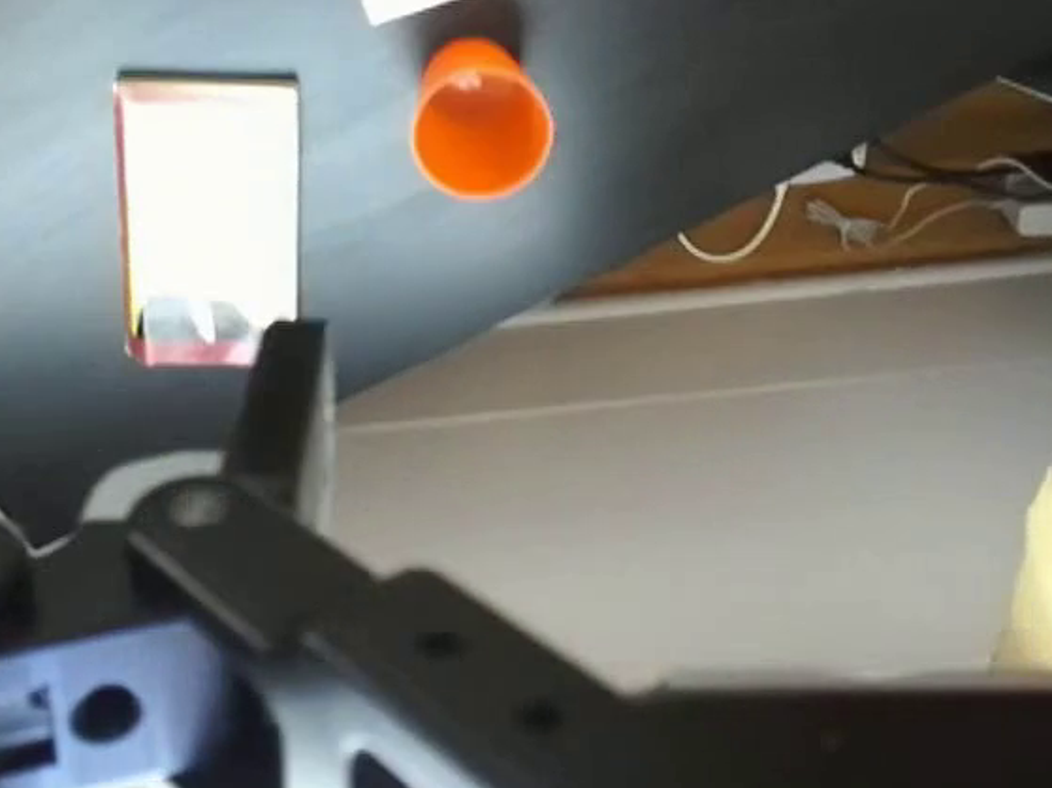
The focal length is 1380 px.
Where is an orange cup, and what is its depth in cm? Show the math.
Location: (482, 119)
Edges: (482, 40), (482, 200)
Size in pixels = 200 - 40 = 160 px
Physical size ≈ 9.2 cm
Distance = focal length × physical size / size in pixels = 1380 × 9.2 / 160 = 79.3 cm
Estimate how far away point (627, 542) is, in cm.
109.1
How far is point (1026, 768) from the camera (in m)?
0.09
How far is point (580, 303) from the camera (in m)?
1.37
